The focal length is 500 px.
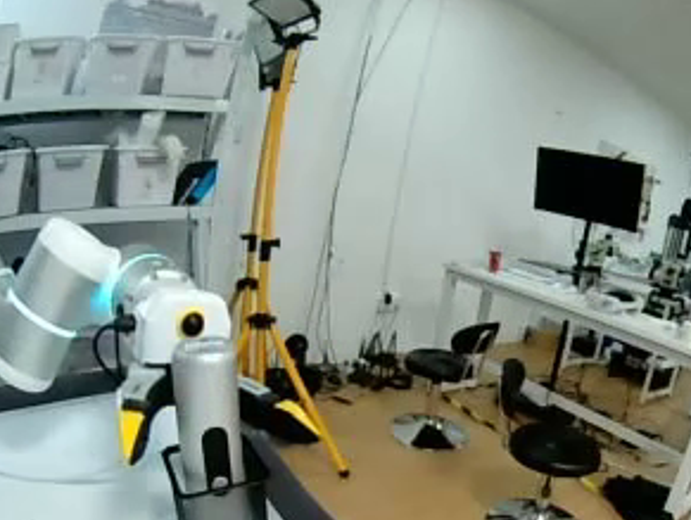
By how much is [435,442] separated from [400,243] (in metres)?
1.353

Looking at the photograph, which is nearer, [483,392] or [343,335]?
[483,392]

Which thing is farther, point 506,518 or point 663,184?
point 663,184

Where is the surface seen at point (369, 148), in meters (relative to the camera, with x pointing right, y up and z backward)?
(0.108, 0.656, -2.932)

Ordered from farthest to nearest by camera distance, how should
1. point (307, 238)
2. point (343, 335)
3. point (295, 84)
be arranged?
point (343, 335), point (307, 238), point (295, 84)

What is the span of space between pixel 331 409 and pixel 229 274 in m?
0.872

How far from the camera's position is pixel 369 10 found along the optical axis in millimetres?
2768

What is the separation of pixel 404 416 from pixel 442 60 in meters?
2.214

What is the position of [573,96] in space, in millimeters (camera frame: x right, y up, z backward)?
(1733, 1445, -3716)

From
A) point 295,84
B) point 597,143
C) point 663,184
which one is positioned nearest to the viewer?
point 295,84

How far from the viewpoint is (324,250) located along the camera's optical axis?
2894mm

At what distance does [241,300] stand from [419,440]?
3.532 feet

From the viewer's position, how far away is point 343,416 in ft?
7.930

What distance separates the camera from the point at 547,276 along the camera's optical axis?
2.462 m

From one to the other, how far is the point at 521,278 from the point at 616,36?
2473mm

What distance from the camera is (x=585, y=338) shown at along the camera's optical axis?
3.566 meters

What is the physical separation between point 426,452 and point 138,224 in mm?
1729

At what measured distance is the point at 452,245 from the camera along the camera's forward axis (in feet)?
10.983

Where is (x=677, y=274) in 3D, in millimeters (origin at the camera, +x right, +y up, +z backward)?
(2156, -5, -2793)

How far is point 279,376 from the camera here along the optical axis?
2287 millimetres

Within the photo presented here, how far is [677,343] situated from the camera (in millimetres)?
1527

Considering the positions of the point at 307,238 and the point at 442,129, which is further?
the point at 442,129

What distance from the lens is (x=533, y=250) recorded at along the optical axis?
3745 mm
